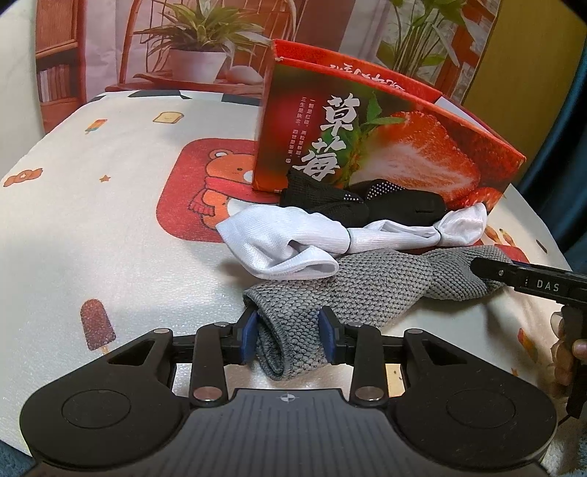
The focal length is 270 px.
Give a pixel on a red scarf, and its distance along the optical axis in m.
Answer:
[217, 184], 0.256 m

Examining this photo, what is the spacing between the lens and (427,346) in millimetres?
82

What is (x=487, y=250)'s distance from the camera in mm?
233

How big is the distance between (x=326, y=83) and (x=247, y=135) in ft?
0.598

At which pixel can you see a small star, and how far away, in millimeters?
(105, 179), 232 millimeters

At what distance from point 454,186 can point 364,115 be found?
135 mm

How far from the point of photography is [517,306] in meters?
0.229

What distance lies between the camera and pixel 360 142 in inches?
8.64

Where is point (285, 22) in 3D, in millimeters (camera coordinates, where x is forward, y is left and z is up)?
(489, 0, 529)

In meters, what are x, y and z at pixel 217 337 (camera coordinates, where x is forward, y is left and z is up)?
(0.091, 0.024, -0.032)

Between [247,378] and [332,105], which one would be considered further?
[332,105]

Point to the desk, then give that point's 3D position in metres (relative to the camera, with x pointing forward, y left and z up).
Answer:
[110,228], at (0.192, 0.143, 0.015)

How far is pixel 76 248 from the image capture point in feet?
0.559

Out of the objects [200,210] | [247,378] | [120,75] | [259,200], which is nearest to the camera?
[247,378]

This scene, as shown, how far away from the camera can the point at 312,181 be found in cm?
20.8

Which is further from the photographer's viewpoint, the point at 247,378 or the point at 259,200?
the point at 259,200

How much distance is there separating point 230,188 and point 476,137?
9.87 inches

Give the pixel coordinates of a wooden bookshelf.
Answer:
(59, 70)

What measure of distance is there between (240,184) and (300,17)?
53.1 centimetres

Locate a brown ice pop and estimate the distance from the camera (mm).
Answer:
(97, 325), 139 mm

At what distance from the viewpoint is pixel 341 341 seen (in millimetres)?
100

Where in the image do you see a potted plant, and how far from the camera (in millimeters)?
(198,48), 510 millimeters

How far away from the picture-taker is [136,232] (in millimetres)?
196
